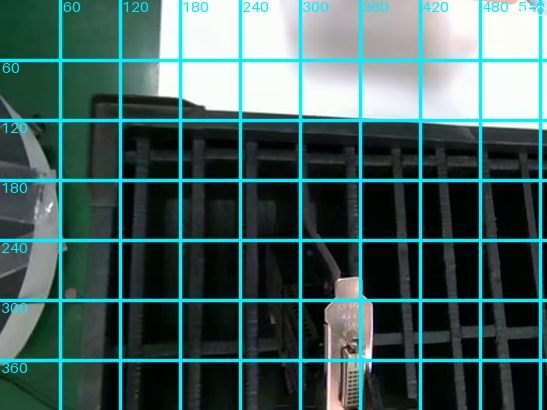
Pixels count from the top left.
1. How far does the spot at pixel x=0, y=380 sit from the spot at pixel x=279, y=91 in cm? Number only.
88.7
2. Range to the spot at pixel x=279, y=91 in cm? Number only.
52.6
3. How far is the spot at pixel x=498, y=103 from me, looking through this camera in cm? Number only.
55.6
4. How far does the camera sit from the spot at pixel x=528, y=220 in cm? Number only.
39.6
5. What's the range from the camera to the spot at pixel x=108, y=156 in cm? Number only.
34.0
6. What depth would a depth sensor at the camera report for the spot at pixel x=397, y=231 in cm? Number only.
37.9
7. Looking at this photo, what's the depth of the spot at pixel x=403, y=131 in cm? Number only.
37.9
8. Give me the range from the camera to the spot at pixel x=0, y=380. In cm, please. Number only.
103.1
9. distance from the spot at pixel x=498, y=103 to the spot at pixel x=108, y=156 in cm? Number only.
44.2
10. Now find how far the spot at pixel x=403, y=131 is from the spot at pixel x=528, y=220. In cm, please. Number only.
13.5
